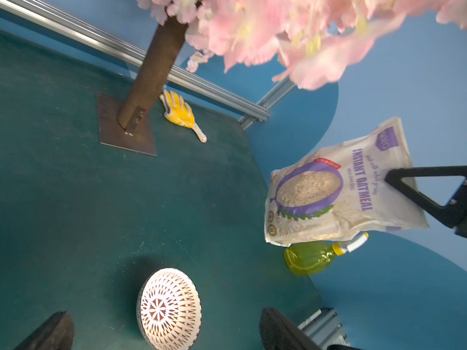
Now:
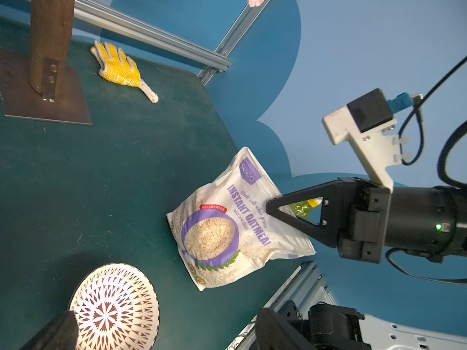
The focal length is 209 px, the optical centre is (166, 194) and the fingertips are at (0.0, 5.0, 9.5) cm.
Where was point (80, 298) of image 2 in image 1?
[144, 290]
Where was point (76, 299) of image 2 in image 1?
[143, 290]
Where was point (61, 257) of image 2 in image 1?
[128, 256]
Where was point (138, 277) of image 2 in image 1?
[187, 283]
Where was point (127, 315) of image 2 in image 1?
[173, 313]
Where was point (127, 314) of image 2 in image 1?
[173, 312]
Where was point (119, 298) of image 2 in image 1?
[168, 297]
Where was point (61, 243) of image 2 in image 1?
[129, 245]
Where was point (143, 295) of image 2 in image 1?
[188, 299]
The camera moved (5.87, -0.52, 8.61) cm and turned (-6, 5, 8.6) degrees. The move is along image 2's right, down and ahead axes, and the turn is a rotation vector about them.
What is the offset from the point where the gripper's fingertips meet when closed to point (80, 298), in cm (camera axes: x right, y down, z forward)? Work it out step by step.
Match in image 1: (144, 290)
Lens distortion: small
Without the rotation = (144, 290) rotated by (6, -5, -8.6) degrees = (139, 269)
Disparity in x = 139 - 80 = 59 px
Pixels from centre = 139 - 166 = -27 px
Depth = (focal length * move right - pixels from centre * move ahead) / disparity = (209 * 5.87 - (-27) * 8.61) / 59 = (1226.83 - (-232.47)) / 59 = 1459.3 / 59 = 24.7 cm
Right of the camera ≈ -10.2 cm
Down from the camera ≈ 11.4 cm
From the fingertips = (right, down, depth) - fingertips = (-10.2, 11.4, 24.7) - (0.0, 5.0, 9.5) = (-10.2, 6.4, 15.2) cm
Between the fingers? no
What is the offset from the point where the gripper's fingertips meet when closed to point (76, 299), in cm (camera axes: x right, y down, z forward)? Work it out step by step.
Match in image 1: (143, 290)
Lens distortion: small
Without the rotation = (143, 290) rotated by (6, -5, -8.6) degrees = (138, 269)
Disparity in x = 138 - 76 = 62 px
Pixels from centre = 138 - 166 = -28 px
Depth = (focal length * move right - pixels from centre * move ahead) / disparity = (209 * 5.87 - (-28) * 8.61) / 62 = (1226.83 - (-241.08)) / 62 = 1467.91 / 62 = 23.7 cm
Right of the camera ≈ -10.2 cm
Down from the camera ≈ 11.1 cm
From the fingertips = (right, down, depth) - fingertips = (-10.2, 11.1, 23.7) - (0.0, 5.0, 9.5) = (-10.2, 6.1, 14.2) cm
Between the fingers? no
